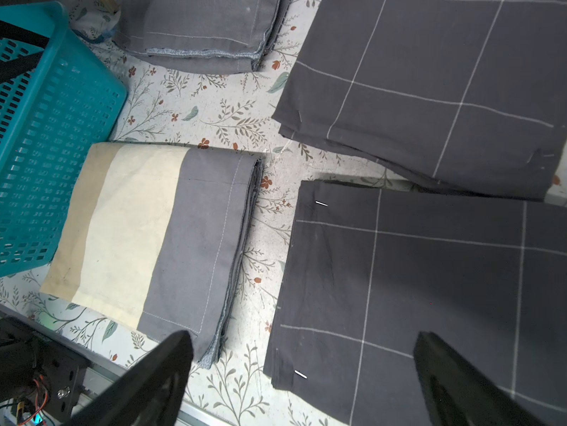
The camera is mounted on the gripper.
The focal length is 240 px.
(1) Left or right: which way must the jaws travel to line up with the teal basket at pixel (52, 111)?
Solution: left
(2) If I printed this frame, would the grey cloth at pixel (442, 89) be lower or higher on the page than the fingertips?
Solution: higher
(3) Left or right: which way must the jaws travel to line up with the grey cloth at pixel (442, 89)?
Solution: right
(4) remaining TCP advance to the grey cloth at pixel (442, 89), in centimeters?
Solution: 16.5cm
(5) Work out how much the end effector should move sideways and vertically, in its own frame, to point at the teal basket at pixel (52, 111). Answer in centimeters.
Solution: 30.4cm to the left, then 5.8cm up
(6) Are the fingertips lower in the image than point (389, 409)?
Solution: no
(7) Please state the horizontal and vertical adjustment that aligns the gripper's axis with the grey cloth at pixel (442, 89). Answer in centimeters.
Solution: 11.6cm to the right, then 8.2cm up
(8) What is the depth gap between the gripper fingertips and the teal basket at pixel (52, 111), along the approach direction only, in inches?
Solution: 9.3in
